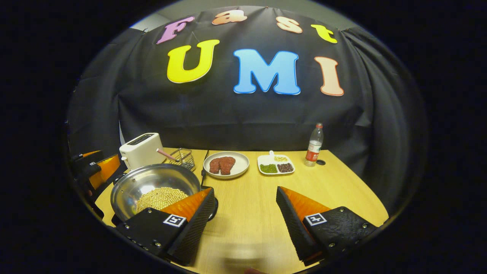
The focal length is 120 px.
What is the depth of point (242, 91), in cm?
57.3
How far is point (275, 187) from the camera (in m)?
0.405
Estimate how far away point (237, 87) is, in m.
0.567
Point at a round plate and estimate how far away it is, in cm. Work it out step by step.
Location: (241, 166)
Edge pixels: (203, 165), (249, 165)
Size in the image = 249 - 203 = 46 px
Physical size ~ 20.7 cm
Distance = focal length * physical size / size in the image = 120 * 20.7 / 46 = 54.0 cm
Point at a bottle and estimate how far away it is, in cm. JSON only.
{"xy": [317, 135], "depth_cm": 46.0}
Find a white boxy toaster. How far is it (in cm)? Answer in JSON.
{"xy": [142, 149], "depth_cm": 38.0}
